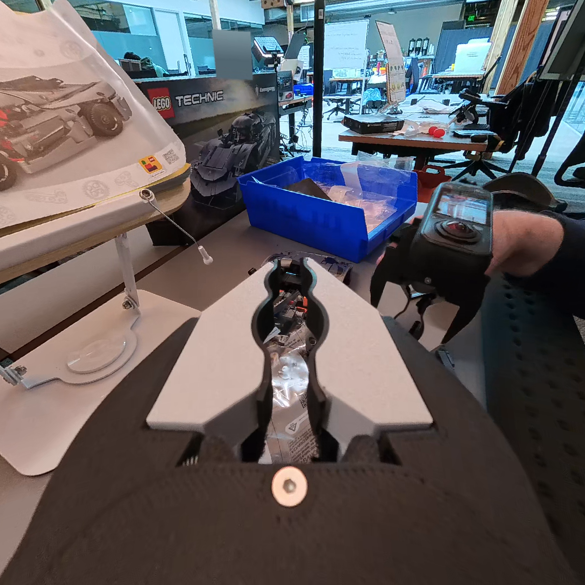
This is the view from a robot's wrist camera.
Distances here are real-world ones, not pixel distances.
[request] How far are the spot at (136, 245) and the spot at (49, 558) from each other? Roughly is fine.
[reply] 24 in
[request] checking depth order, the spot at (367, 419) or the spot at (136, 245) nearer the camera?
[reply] the spot at (367, 419)
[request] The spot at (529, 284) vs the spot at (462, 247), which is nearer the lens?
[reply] the spot at (462, 247)
